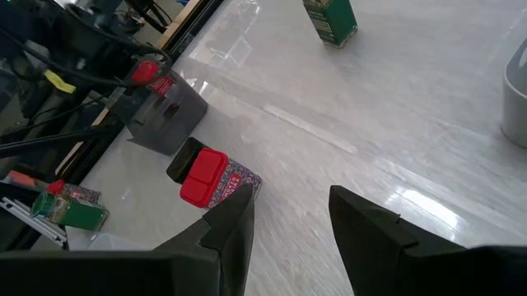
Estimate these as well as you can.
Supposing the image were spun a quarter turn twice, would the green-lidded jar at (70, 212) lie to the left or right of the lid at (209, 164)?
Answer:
Right.
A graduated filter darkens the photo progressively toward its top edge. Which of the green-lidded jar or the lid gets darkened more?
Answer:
The lid.
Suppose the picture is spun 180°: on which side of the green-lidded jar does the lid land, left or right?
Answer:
Left.
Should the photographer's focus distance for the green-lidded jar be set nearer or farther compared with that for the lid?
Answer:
Farther.
